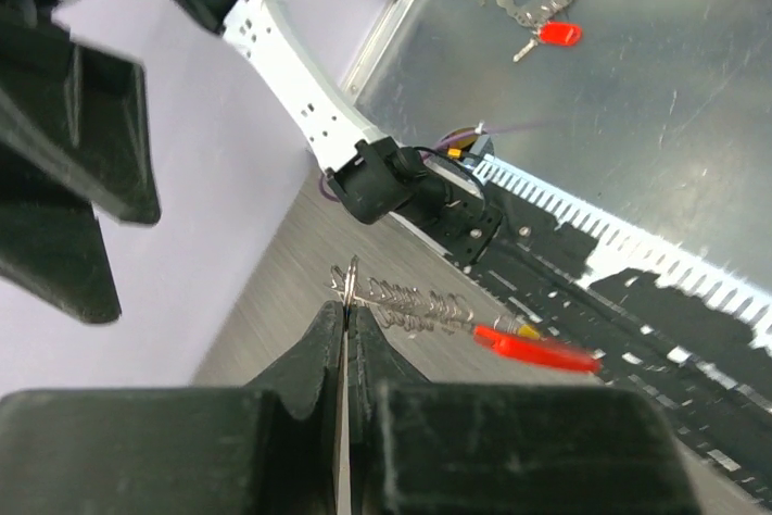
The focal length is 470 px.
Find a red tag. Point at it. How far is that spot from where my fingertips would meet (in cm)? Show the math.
Where the fingertips would meet: at (343, 313), depth ~ 14.9 cm
Red tag: at (560, 34), depth ~ 51.0 cm
Ahead = object depth - fingertip depth = 51.0 - 14.9 = 36.1 cm
Right of the fingertips ~ 23.2 cm
Down from the fingertips ~ -26.2 cm
Distance = sqrt(ahead**2 + right**2 + down**2) = sqrt(36.1**2 + 23.2**2 + (-26.2)**2) = 50.3 cm
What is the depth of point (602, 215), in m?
0.438
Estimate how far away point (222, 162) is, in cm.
73.2
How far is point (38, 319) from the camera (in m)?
0.711
